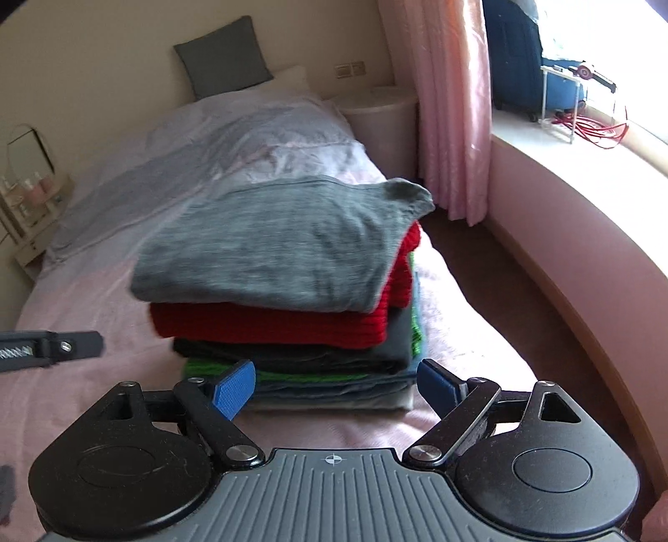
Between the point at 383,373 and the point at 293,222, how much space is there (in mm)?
183

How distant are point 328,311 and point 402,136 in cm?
144.6

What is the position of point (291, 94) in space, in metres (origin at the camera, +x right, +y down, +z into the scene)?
(-0.192, -0.942, 1.250)

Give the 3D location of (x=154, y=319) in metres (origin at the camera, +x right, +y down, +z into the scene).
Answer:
(-0.199, 0.029, 0.310)

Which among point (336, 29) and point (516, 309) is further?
point (336, 29)

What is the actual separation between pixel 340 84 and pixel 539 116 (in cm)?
109.5

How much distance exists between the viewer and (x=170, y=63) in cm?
115.4

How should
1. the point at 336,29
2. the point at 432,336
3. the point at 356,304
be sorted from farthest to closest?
the point at 336,29
the point at 432,336
the point at 356,304

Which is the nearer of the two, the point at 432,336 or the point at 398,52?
the point at 432,336

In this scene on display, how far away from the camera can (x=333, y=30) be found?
1.26 meters

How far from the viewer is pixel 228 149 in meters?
1.03

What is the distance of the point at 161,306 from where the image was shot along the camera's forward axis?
302 millimetres

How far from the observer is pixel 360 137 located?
137.1 centimetres

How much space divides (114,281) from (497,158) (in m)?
1.45

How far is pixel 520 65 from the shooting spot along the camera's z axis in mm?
938

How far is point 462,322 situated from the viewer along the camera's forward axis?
423 millimetres

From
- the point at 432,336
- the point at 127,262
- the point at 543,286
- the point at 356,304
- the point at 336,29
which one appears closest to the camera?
the point at 356,304

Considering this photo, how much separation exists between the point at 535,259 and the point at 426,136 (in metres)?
0.74

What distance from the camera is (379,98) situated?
4.517ft

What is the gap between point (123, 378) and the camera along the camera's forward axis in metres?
0.50

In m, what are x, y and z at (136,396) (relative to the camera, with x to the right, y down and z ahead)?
(-0.057, 0.030, 0.074)

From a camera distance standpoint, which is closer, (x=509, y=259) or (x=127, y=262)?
(x=127, y=262)

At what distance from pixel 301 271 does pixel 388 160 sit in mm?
1417
